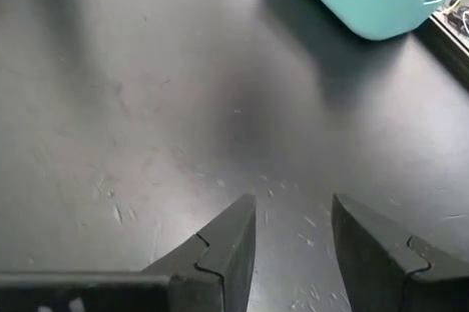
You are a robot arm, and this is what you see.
Which direction and how far sideways to align the fingertips with the teal bin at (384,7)? Roughly is fine. Spell it out. right: one hundred eight millimetres
What's the approach distance from the fingertips to the teal bin? Roughly is fine. Spell it out. two hundred fifty-four millimetres
